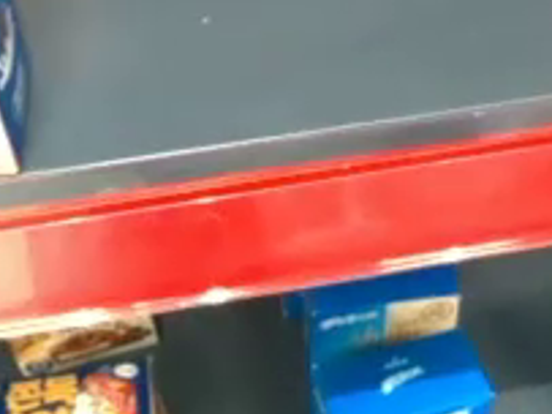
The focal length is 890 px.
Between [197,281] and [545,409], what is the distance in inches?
17.56

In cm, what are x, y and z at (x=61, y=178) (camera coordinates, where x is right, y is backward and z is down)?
(-6.5, -27.0, -0.9)

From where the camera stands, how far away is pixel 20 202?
0.890ft

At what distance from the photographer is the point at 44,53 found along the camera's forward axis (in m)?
0.30

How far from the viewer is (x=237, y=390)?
2.134 ft

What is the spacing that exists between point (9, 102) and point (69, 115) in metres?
0.03

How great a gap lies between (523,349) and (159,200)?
0.47 metres

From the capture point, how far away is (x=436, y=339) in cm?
54.9

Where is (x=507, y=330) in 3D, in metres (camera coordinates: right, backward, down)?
(0.176, -0.688, 0.093)

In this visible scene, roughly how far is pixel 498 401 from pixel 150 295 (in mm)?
441

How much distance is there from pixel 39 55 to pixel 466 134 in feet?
0.48

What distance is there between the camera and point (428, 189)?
0.944 feet

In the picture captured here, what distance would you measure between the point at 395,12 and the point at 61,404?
11.45 inches

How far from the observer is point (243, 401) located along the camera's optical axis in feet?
2.12

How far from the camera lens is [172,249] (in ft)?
0.92

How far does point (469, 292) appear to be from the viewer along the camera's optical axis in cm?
70.7

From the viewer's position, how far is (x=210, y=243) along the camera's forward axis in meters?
0.28

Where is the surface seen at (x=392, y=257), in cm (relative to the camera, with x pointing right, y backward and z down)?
(3.8, -29.4, 1.6)
